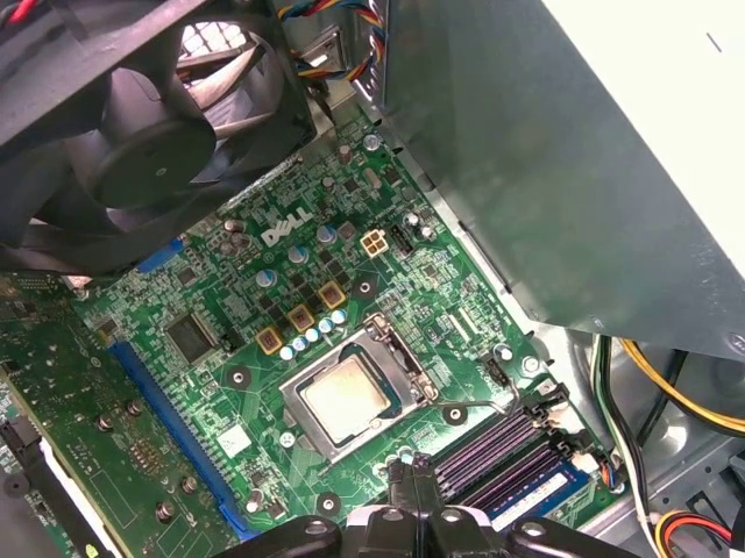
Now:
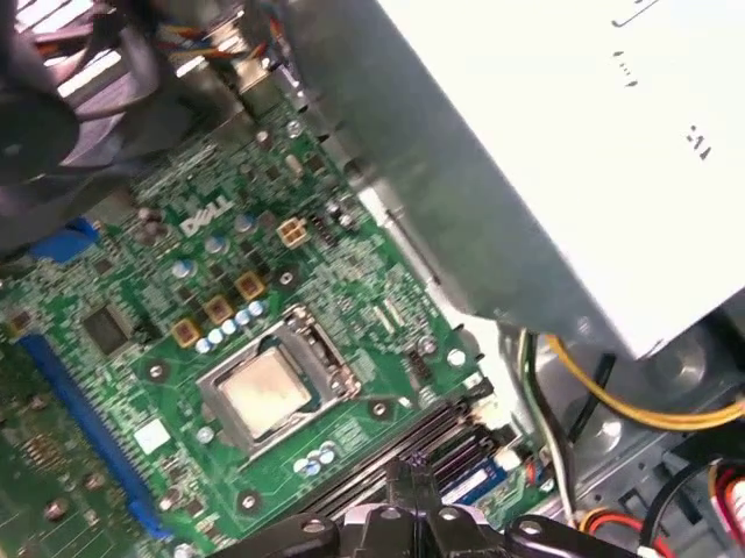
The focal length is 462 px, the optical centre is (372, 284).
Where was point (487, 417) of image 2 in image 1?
[565, 422]
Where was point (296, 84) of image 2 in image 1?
[370, 99]
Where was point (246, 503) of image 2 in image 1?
[326, 506]
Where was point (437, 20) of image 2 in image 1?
[628, 63]
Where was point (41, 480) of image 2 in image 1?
[148, 484]
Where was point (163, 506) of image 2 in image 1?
[249, 508]
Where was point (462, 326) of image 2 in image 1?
[532, 332]
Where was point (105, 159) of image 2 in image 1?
[214, 176]
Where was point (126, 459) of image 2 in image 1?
[210, 463]
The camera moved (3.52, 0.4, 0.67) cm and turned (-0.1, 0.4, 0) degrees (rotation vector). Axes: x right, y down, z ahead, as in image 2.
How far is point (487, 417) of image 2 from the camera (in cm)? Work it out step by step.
Same point in image 1: (565, 422)
Lens distortion: small
With the camera's turn undone = (565, 422) rotated by (0.1, -0.4, 0) degrees = (561, 421)
Parallax in x = 561 - 487 = 74 px
Pixels from centre = 561 - 372 = 189 px
Depth = (focal length * move right - pixels from centre * move ahead) / parallax = (462 * 3.52 - 189 * 0.67) / 74 = (1626.24 - 126.63) / 74 = 1499.61 / 74 = 20.3 cm
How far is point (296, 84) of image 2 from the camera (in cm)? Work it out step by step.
Same point in image 1: (370, 99)
Lens distortion: small
With the camera's turn undone = (370, 99) rotated by (0.1, -0.4, 0) degrees = (367, 98)
Parallax in x = 367 - 296 = 71 px
Pixels from centre = 367 - 372 = -5 px
Depth = (focal length * move right - pixels from centre * move ahead) / parallax = (462 * 3.52 - (-5) * 0.67) / 71 = (1626.24 - (-3.35)) / 71 = 1629.59 / 71 = 23.0 cm
